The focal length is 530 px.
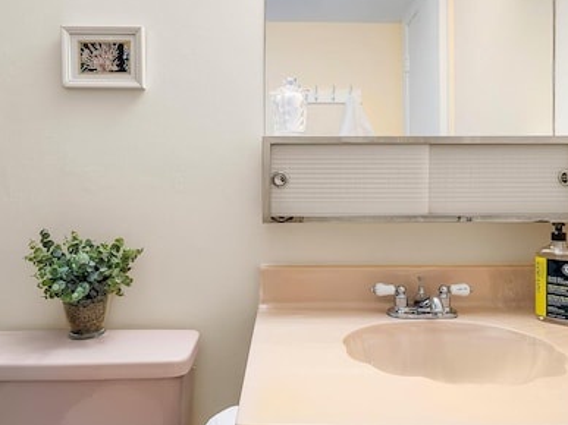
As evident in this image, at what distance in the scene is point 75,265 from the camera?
106 centimetres

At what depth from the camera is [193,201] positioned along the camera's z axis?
1.19 meters

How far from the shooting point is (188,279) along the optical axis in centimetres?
121

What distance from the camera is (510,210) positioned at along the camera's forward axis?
1120 millimetres

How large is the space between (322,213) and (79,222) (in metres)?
0.54

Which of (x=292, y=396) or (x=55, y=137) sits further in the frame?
(x=55, y=137)

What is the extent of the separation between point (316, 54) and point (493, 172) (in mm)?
462

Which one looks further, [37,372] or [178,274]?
[178,274]

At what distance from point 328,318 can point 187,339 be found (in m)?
0.30

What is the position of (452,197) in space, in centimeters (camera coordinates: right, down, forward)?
(36, -3, 112)

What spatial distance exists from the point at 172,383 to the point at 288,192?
44 centimetres

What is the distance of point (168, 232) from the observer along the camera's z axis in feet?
3.93

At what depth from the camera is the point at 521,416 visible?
0.64 meters

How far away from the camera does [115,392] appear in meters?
1.02

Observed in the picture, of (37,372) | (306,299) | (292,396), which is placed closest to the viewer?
(292,396)

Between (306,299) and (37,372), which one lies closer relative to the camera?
(37,372)

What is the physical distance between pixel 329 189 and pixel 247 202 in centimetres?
19

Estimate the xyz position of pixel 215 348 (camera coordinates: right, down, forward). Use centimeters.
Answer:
(-16, 31, 122)

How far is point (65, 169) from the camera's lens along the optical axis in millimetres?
1186

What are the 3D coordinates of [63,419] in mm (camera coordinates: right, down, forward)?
(-413, 389, 1028)

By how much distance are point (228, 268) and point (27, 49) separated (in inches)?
26.0

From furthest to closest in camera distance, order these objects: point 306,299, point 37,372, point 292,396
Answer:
point 306,299, point 37,372, point 292,396

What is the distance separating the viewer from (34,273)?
1207 millimetres
